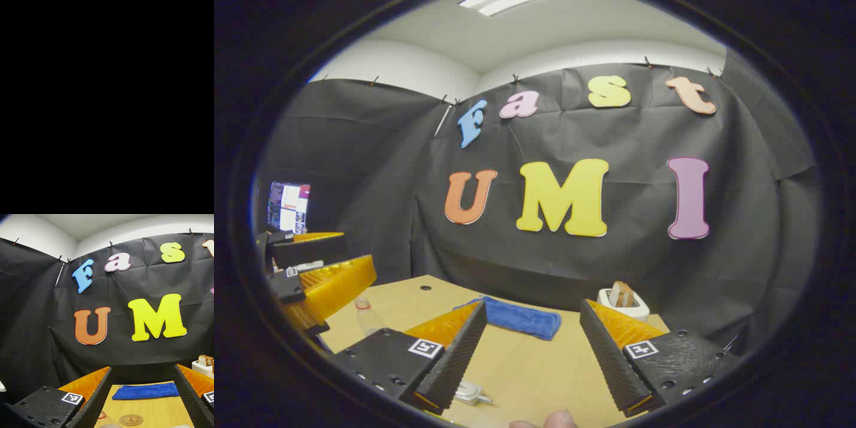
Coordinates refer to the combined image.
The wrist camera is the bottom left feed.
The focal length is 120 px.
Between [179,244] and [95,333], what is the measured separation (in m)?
1.114

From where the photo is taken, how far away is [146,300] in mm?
721

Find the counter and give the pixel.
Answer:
(153, 410)

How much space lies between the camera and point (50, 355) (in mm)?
893

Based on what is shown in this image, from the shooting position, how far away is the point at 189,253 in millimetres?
681

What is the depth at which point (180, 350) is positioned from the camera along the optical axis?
58.3 centimetres

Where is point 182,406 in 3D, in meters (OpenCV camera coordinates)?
(0.270, 0.423, 0.315)

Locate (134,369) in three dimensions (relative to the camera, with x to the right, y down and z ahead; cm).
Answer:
(15.0, 33.7, 66.7)

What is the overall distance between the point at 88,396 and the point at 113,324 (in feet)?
2.285

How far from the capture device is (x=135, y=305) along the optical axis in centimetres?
74.6

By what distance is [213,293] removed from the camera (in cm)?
51.9

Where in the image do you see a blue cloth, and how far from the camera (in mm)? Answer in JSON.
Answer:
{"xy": [145, 391], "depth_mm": 543}

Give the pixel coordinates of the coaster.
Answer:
(131, 419)

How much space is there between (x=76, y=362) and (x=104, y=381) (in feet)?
2.682

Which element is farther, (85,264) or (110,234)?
(110,234)

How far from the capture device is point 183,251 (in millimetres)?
708

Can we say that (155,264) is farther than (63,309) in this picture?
No

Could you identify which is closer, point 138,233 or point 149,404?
point 149,404

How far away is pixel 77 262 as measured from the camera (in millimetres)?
1169

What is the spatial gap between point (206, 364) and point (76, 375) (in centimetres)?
87.5
